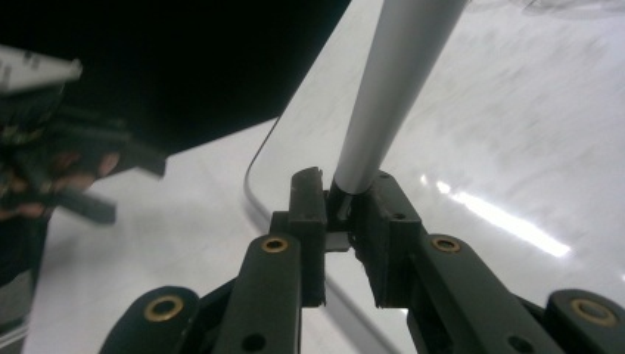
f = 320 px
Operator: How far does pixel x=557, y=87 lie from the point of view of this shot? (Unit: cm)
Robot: 17.8 centimetres
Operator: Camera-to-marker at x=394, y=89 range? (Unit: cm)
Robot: 5.8 centimetres
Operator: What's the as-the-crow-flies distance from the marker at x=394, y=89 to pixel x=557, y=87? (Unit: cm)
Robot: 17.4 centimetres
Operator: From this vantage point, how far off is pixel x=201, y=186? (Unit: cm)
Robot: 43.1 centimetres
